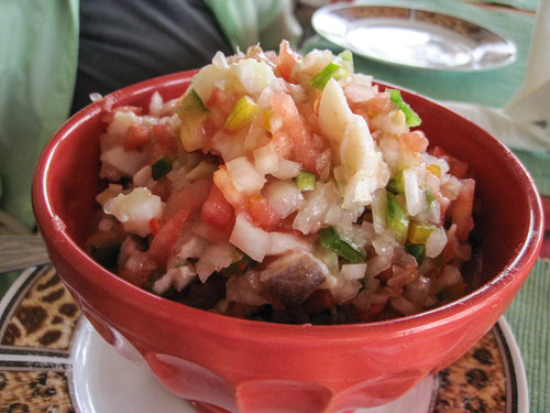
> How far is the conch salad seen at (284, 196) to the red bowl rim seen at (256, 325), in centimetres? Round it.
5 cm
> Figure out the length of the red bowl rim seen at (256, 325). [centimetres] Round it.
13 cm
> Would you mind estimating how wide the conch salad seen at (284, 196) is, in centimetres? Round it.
11 cm
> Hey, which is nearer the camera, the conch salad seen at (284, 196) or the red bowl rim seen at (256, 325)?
the red bowl rim
